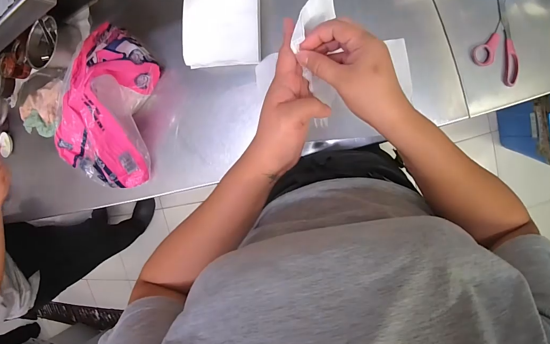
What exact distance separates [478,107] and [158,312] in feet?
1.75

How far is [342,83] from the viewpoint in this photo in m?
0.29

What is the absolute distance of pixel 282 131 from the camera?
0.30 m

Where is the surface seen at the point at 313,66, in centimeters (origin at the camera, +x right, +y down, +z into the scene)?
(3.9, -10.2, 30.8)

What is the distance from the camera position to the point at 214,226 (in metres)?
0.34

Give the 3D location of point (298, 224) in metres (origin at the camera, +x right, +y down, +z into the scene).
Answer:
(0.023, 0.053, 0.324)

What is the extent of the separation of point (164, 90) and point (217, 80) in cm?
11.1

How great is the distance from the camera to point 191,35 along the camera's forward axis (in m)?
0.48

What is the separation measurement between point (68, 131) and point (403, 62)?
619 millimetres

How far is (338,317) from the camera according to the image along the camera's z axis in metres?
0.20

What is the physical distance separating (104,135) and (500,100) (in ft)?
2.23

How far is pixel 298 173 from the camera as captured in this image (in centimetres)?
40.7

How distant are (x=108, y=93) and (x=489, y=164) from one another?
1.50m

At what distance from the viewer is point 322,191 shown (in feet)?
1.14

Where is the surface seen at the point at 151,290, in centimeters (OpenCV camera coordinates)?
(-13.5, 13.7, 33.2)

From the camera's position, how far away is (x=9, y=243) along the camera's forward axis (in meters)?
1.34

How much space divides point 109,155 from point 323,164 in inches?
14.90

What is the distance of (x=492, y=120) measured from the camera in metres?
1.18
